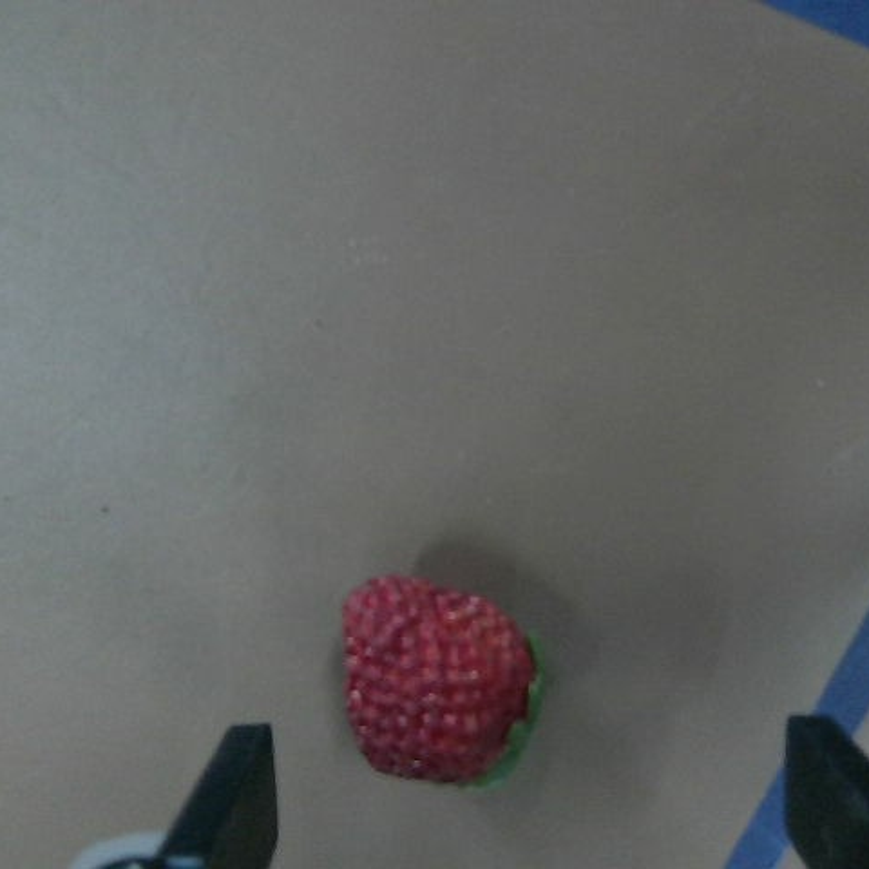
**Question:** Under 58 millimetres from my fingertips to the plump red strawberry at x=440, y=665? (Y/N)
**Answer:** Y

